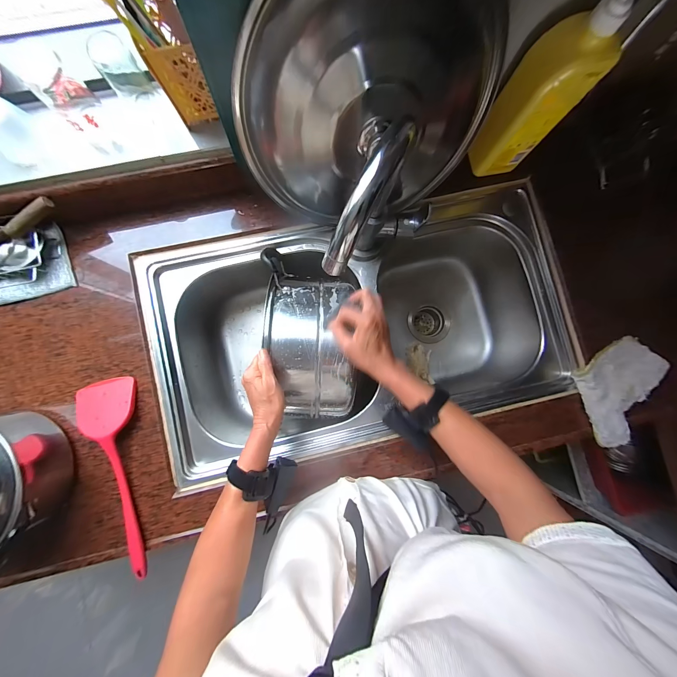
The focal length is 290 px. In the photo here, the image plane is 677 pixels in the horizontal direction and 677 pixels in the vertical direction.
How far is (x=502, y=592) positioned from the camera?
19.5 cm

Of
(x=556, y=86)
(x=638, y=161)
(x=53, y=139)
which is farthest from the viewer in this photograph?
(x=638, y=161)

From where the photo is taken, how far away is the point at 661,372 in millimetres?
514

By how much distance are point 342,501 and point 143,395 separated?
1.257 feet

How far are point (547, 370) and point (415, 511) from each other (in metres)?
0.402

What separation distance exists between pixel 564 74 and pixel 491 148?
13.2 cm

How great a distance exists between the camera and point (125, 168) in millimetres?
475

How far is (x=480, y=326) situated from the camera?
72.7 cm

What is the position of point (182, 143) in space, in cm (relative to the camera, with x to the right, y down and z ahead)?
(-31.1, -38.7, 57.4)

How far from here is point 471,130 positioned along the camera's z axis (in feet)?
1.428

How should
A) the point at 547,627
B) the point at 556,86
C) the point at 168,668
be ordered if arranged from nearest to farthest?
the point at 547,627, the point at 168,668, the point at 556,86

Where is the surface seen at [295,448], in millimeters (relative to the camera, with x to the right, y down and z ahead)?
(-76, 196, 513)

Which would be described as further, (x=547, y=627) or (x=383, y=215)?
(x=383, y=215)

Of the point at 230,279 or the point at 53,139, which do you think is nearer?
the point at 53,139

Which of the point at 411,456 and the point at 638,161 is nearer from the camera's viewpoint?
the point at 411,456

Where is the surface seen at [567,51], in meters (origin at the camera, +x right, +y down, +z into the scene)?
(0.284, -0.356, 0.358)

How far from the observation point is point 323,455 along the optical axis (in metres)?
0.506

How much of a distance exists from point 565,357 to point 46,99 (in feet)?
3.038

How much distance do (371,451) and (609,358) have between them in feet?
1.546

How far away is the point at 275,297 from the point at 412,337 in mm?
392

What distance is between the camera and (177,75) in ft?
1.238

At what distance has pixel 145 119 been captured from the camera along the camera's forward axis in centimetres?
50.1

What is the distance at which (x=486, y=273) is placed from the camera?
2.299 feet
